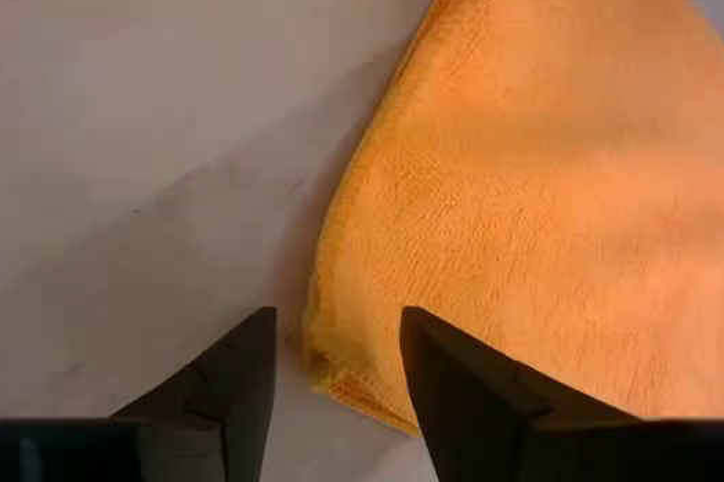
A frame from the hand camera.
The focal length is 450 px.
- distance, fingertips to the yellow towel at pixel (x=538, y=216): 8.4cm
